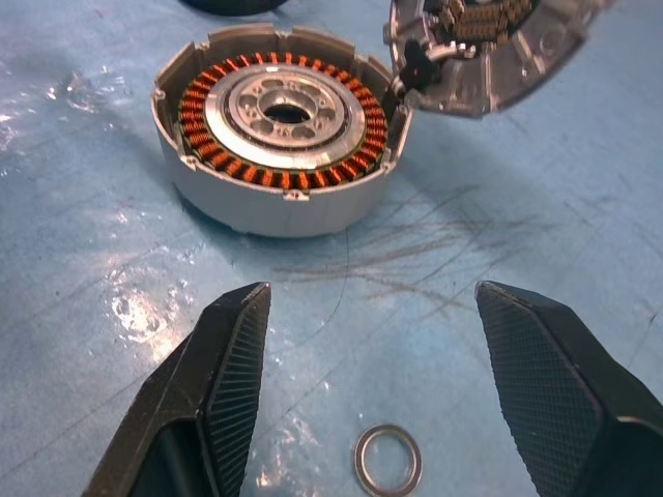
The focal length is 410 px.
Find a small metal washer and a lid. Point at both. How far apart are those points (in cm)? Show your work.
Small metal washer: at (397, 432), depth ≈ 13.0 cm
Lid: at (493, 49), depth ≈ 13.0 cm
Offset in the image plane ≈ 12.7 cm
Depth offset = 13.0 - 13.0 = 0.0 cm
Straight-line distance = √(offset in the image plane² + depth offset²) = √(12.7² + 0.0²) = 12.7 cm
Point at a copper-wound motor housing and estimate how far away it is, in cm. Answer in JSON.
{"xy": [307, 183], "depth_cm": 14.7}
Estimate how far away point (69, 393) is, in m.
0.123
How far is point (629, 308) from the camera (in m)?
0.177
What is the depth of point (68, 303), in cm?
13.7
